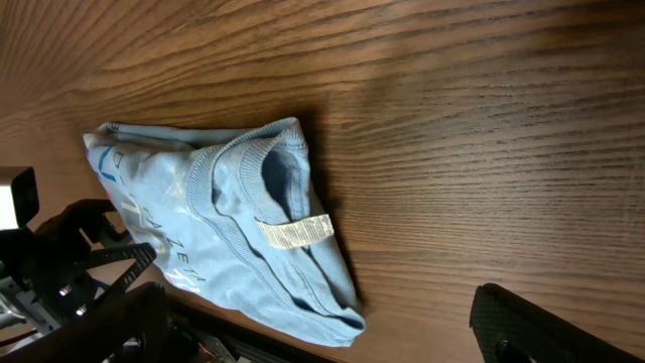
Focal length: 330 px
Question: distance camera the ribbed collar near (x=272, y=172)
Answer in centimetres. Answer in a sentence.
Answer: From where the picture was taken, the ribbed collar near (x=272, y=172) is about 18.1 centimetres away.

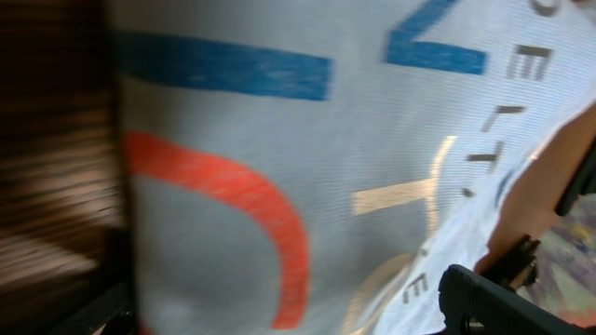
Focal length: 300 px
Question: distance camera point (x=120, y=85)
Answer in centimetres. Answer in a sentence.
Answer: From where the picture was taken, point (x=120, y=85) is about 6.9 centimetres away.

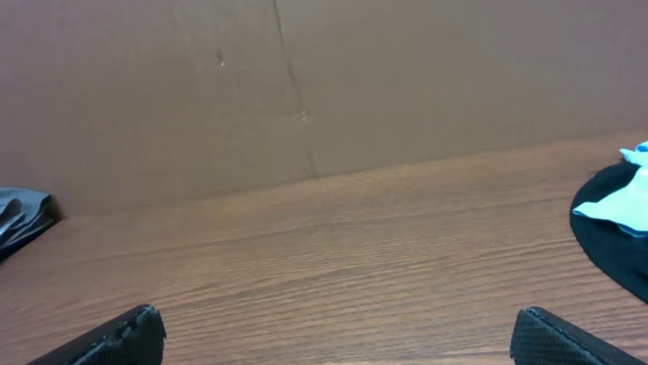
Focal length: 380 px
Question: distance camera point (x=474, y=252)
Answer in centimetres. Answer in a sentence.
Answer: From where the picture was taken, point (x=474, y=252) is about 38.5 centimetres away.

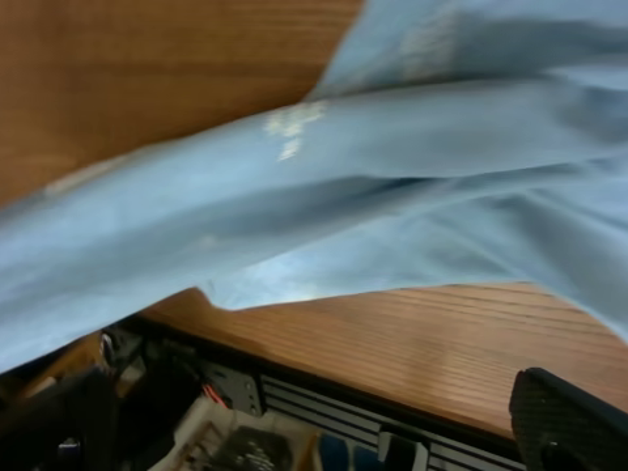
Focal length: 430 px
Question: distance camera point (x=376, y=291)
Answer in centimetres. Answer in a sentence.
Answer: From where the picture was taken, point (x=376, y=291) is about 32.4 centimetres away.

